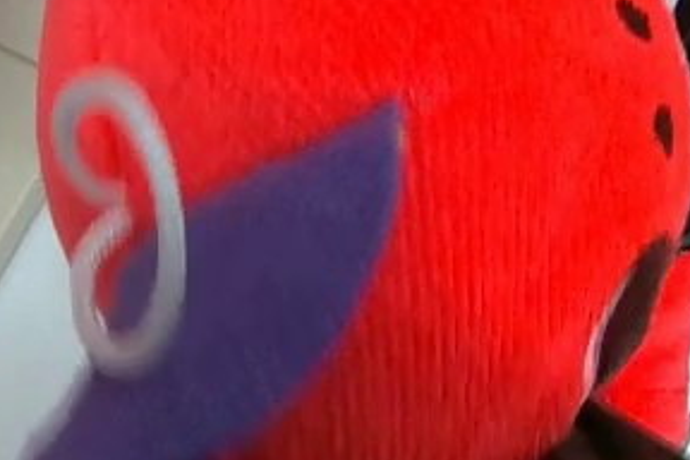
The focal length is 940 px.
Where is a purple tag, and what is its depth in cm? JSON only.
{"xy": [288, 243], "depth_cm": 9.2}
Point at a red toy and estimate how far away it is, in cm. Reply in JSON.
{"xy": [367, 97], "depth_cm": 9.2}
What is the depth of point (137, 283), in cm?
9.7
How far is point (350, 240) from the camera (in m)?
0.091
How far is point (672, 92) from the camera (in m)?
0.110
